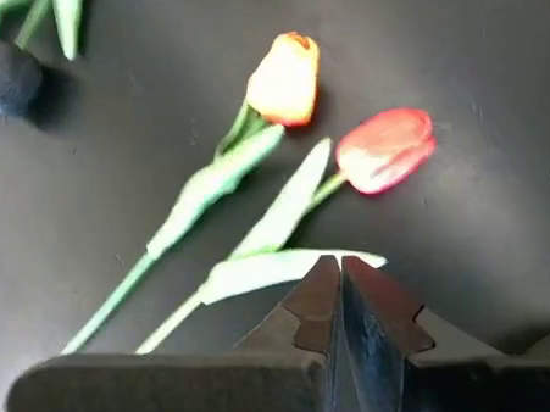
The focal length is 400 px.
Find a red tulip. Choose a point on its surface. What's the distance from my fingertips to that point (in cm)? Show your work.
Where the fingertips would meet: pixel (341, 271), depth ≈ 11.0 cm
Red tulip: pixel (389, 144), depth ≈ 17.7 cm
Forward = object depth - fingertip depth = 17.7 - 11.0 = 6.7 cm
Right of the fingertips ≈ 2.8 cm
Down from the fingertips ≈ -4.5 cm
Straight-line distance = √(forward² + right² + down²) = √(6.7² + 2.8² + (-4.5)²) = 8.5 cm
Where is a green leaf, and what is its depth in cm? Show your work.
Pixel: (212, 182)
Opposite edges: (199, 171), (221, 196)
Size in pixels = √((221 - 199)² + (196 - 171)²) = 33 px
Actual size ≈ 1.7 cm
Depth = focal length · actual size / size in pixels = 400 · 1.7 / 33 = 20.6 cm
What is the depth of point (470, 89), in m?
0.194
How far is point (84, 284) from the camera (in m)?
0.232
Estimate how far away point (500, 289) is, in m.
0.186
